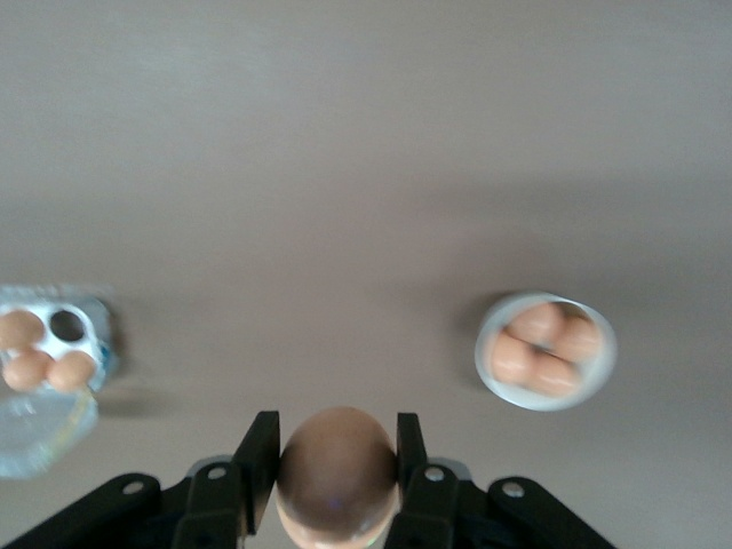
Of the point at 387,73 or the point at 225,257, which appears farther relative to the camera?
the point at 225,257

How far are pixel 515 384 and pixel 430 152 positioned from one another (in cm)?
24.0

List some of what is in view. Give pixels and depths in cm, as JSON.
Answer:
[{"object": "single brown egg", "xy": [339, 462], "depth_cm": 13.9}, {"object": "box", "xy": [50, 356], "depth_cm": 45.7}]

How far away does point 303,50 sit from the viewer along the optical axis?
384 millimetres

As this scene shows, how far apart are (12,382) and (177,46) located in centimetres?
37.0

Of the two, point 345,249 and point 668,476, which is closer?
point 345,249

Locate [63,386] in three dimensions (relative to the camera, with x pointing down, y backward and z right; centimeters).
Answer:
(11.1, -44.1, -30.8)

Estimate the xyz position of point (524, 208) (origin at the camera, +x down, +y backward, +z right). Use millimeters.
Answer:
(-64, -419, 147)

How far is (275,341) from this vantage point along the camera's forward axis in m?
0.479

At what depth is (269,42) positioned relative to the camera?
382 millimetres

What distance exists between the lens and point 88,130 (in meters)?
0.415

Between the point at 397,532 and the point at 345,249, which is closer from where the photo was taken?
the point at 397,532

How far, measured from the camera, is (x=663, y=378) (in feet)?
1.546

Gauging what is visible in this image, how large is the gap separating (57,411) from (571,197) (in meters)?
0.603

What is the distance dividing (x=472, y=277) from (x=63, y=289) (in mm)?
433

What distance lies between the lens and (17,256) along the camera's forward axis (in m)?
0.461

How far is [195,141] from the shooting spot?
413 mm

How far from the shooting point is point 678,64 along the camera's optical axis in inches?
14.68
